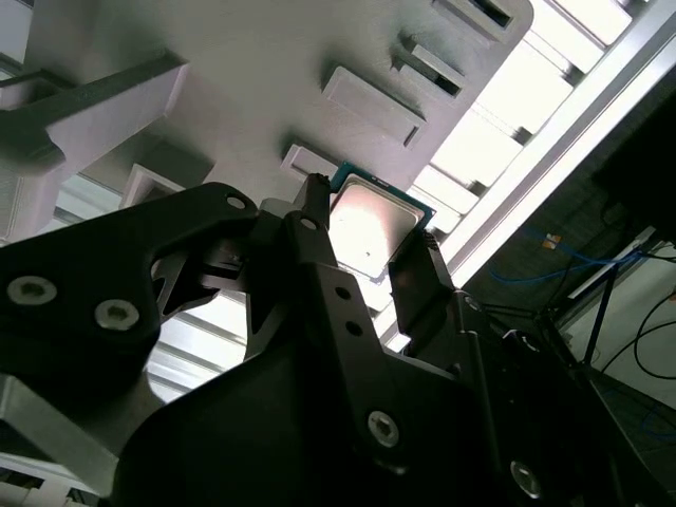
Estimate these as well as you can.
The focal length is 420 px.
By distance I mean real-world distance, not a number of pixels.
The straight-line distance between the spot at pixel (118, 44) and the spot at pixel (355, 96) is 0.126 m.
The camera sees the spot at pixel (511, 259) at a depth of 1.311 m.
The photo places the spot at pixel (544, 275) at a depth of 1.337 m.
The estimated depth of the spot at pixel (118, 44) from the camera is 0.216 m.
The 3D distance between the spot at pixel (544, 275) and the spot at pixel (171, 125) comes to 1.346 m.
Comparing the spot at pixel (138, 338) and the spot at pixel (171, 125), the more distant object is the spot at pixel (171, 125).
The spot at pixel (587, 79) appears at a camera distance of 0.230 m.
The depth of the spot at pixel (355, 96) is 0.220 m.
